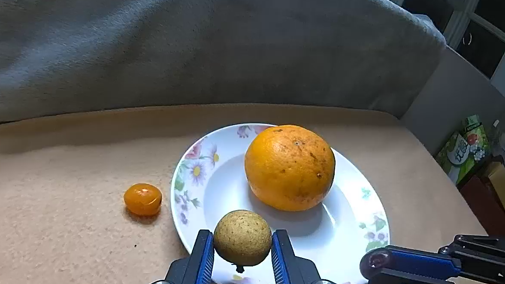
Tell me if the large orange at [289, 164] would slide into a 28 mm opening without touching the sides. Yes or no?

No.

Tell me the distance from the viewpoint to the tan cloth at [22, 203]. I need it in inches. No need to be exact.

6 in.

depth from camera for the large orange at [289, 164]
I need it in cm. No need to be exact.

18 cm.

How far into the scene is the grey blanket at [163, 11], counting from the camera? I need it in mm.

175 mm.

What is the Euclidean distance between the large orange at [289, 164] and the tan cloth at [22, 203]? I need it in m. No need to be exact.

0.21 m.

